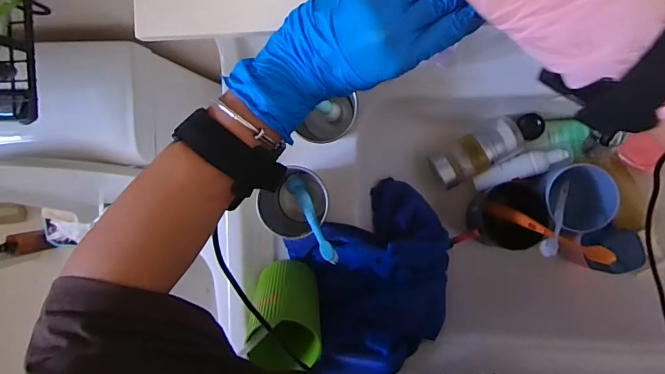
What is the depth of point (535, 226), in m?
0.502
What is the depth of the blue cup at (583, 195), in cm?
55.1
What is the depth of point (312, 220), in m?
0.442
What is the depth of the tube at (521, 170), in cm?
57.1
